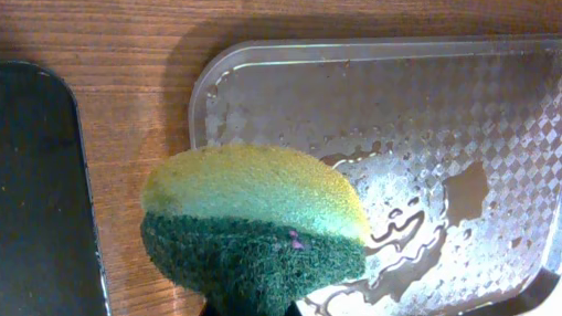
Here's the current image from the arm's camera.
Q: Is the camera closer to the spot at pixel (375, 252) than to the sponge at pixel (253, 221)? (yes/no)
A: No
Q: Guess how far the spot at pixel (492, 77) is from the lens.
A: 33.6 centimetres
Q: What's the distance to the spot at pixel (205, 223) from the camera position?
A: 7.5 centimetres
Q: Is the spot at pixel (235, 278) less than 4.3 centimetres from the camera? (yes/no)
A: No
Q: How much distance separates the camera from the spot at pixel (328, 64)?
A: 27.0 centimetres
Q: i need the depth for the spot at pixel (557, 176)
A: 40.8 centimetres
